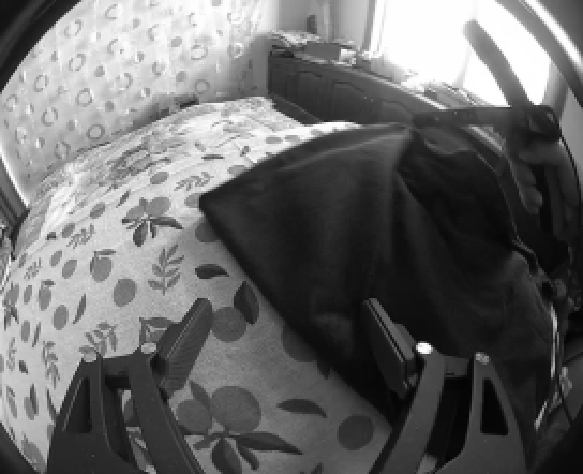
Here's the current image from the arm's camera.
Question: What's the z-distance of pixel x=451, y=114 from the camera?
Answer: Approximately 13.9 cm.

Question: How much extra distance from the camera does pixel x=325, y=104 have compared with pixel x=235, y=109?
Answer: Approximately 36.2 cm.

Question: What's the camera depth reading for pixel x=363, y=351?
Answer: Approximately 9.8 cm.

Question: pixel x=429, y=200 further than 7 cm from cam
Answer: Yes.

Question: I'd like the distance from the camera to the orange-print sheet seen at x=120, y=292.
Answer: Approximately 11.6 cm.

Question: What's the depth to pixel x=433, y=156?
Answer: Approximately 16.7 cm.

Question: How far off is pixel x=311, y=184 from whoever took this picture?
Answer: Approximately 14.6 cm.

